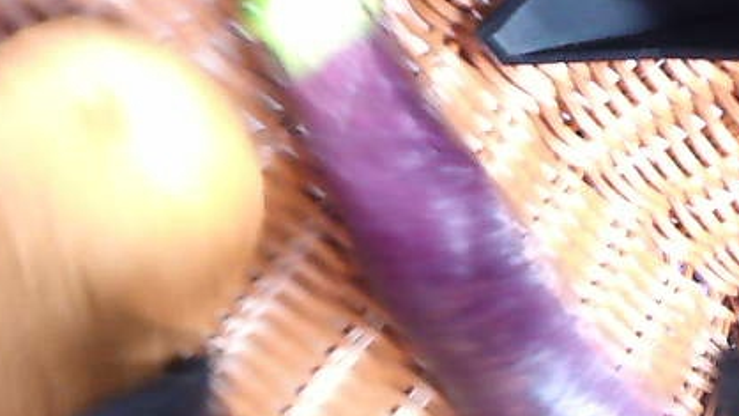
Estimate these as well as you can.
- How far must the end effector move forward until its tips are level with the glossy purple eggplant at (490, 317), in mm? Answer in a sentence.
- Along the gripper's pointing direction, the glossy purple eggplant at (490, 317) lies ahead of the fingertips by 48 mm.
